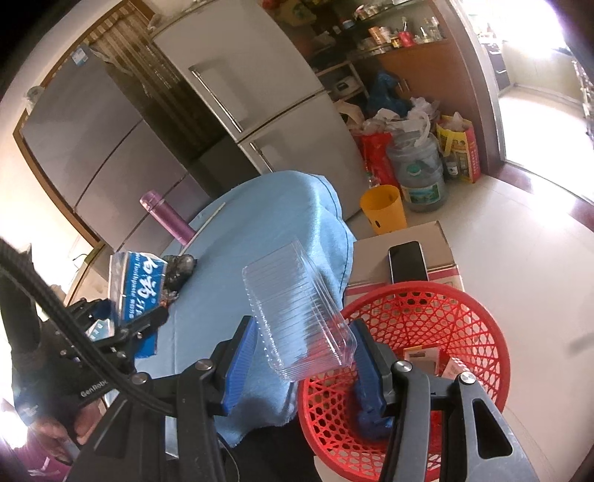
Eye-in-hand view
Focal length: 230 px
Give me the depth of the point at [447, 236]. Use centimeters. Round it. Maybe 88 centimeters.
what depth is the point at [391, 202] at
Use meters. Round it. 0.99 meters.
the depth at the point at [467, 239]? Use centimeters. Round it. Estimated at 81 centimeters.
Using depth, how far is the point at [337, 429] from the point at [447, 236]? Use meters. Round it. Roughly 0.95 meters in a straight line.
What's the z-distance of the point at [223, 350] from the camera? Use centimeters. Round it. About 9 centimeters from the camera.
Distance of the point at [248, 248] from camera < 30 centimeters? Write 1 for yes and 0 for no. 0
